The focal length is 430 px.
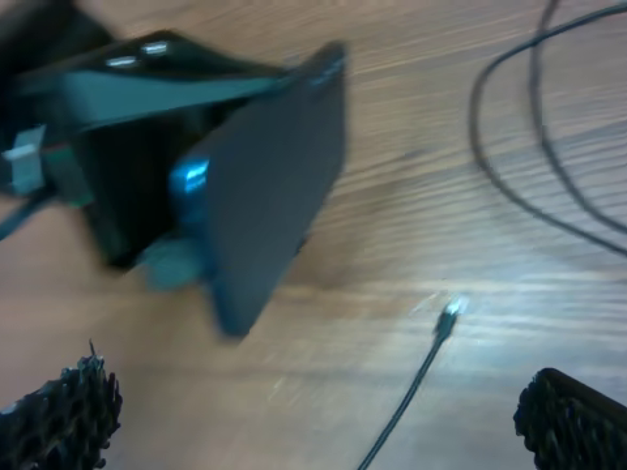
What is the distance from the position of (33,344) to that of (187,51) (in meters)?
0.45

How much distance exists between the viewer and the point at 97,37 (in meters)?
0.24

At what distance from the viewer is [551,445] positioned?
0.282ft

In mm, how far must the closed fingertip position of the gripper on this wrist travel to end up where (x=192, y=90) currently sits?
118

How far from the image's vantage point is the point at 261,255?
16.7 centimetres

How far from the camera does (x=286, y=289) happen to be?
388mm

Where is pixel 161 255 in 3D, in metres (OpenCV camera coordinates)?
(-0.076, 0.010, 0.215)

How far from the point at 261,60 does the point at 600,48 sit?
0.33 meters

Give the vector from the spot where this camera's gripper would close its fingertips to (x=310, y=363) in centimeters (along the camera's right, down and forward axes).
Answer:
(-0.6, 7.5, 26.6)

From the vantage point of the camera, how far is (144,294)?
446 millimetres

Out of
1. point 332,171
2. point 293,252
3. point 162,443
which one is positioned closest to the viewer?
point 293,252

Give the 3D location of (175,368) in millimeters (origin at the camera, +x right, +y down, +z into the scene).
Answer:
(-131, 127, 408)

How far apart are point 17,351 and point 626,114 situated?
0.65 meters

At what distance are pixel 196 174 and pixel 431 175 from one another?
28.3cm

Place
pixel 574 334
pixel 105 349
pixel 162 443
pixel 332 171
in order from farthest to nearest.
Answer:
pixel 105 349 > pixel 162 443 > pixel 574 334 > pixel 332 171

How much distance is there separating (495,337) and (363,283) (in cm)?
11.2

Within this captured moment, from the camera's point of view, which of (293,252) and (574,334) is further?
(574,334)

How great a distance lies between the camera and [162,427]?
39.6 cm

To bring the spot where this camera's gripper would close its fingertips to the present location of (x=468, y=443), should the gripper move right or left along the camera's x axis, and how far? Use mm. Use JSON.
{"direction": "right", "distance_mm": 109}

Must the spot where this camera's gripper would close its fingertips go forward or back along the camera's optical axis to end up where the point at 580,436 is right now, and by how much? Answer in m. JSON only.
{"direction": "back", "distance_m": 0.018}

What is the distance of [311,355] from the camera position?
14.26 inches

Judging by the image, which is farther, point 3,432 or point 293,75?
point 293,75

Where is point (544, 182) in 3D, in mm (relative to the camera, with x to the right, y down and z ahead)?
(184, -42, 330)

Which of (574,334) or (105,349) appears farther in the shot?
(105,349)

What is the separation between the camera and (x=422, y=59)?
40.3 cm

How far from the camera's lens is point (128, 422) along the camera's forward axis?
0.41m

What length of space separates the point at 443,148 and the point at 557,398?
12.32 inches
